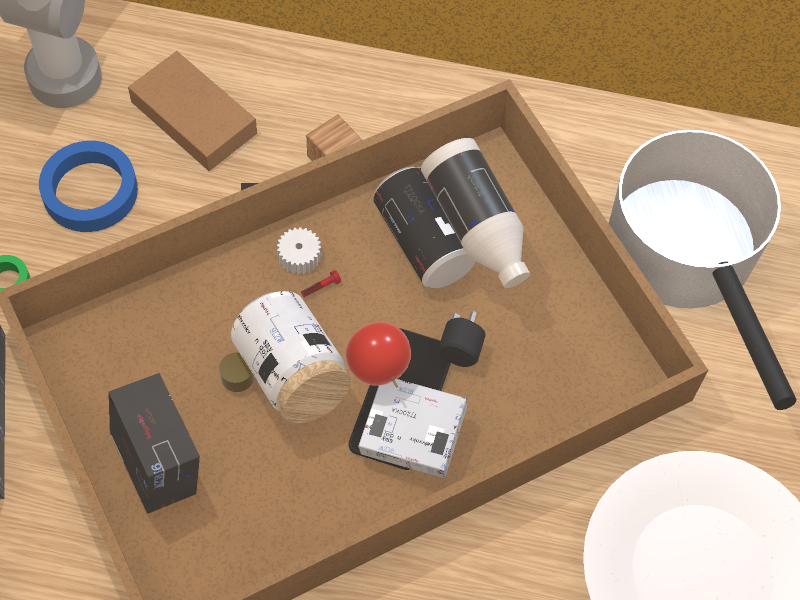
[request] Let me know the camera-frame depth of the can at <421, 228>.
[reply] Around 4.9 ft.
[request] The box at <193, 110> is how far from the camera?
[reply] About 5.2 ft.
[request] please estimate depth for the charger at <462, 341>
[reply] It's about 4.7 ft away.
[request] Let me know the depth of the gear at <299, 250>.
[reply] The gear at <299, 250> sits about 5.0 ft away.
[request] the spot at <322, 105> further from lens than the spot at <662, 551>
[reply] Yes.
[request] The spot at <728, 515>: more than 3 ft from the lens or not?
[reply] Yes.
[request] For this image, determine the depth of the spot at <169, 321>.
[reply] About 4.9 ft from the camera.
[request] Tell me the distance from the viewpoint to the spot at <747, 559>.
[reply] I'd estimate 4.6 ft.
